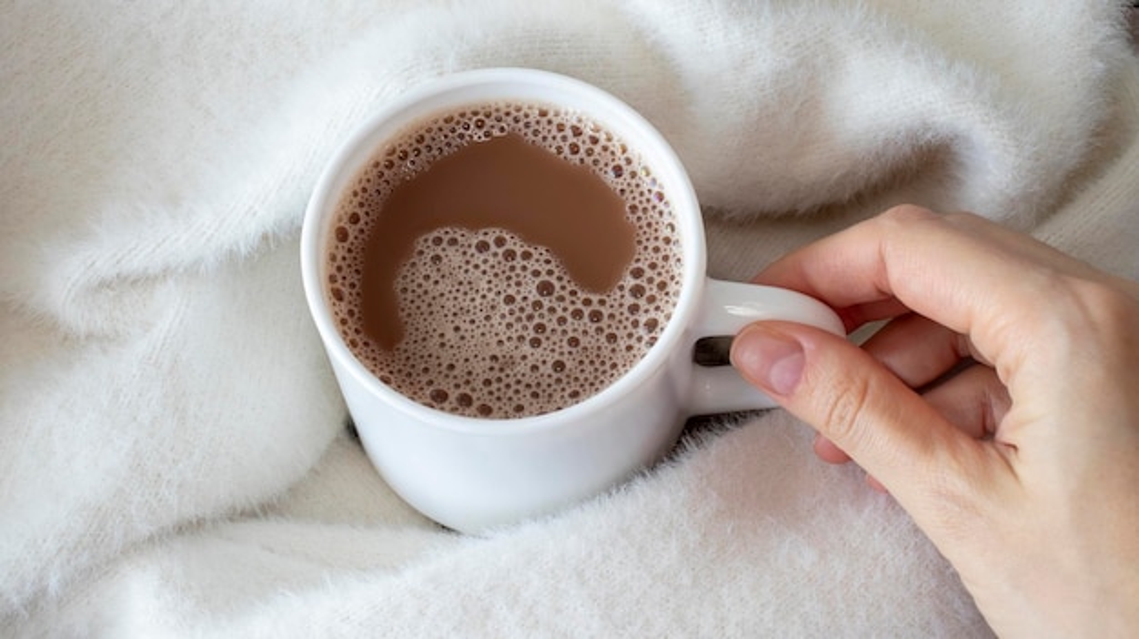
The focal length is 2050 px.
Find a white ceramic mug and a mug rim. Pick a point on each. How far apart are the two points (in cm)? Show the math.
White ceramic mug: at (574, 434), depth ≈ 40.4 cm
Mug rim: at (501, 86), depth ≈ 43.6 cm
Offset in the image plane ≈ 7.4 cm
Depth offset = 43.6 - 40.4 = 3.2 cm
Straight-line distance = √(offset in the image plane² + depth offset²) = √(7.4² + 3.2²) = 8.1 cm
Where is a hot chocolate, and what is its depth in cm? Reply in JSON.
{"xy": [504, 259], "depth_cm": 43.7}
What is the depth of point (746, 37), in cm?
45.3
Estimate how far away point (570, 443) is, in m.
0.41
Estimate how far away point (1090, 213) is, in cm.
47.6
